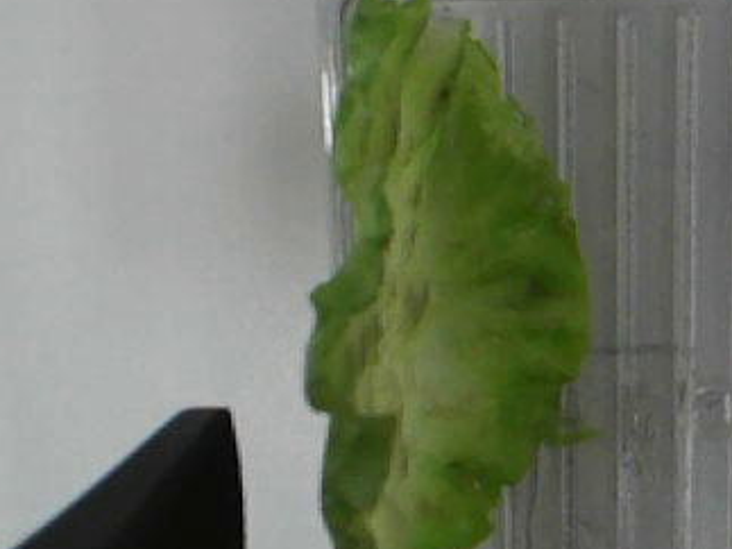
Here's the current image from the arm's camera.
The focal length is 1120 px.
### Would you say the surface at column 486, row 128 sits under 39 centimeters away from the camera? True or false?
true

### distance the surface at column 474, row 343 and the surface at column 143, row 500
I'd say 10.6 centimeters.

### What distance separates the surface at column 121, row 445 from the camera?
21.9 centimeters or so.

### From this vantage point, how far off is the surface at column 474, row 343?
Its depth is about 19.8 centimeters.

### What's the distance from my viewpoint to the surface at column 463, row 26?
Looks like 19.1 centimeters.

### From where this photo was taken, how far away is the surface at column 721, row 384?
The depth is 21.1 centimeters.

